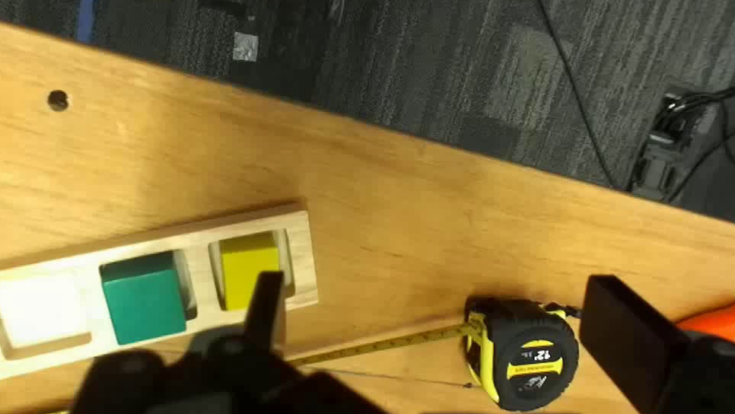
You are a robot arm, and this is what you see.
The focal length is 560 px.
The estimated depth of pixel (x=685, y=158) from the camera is 1471 mm.
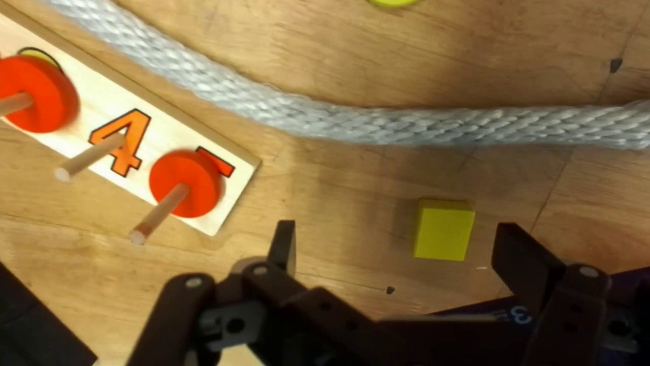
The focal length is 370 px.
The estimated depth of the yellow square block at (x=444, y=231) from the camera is 194 mm.
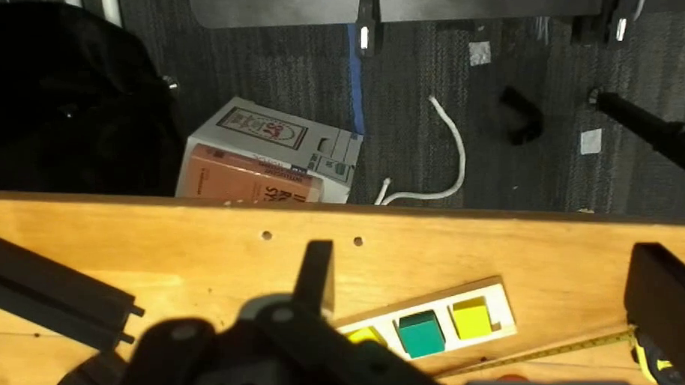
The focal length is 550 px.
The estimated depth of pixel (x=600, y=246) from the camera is 444 mm.
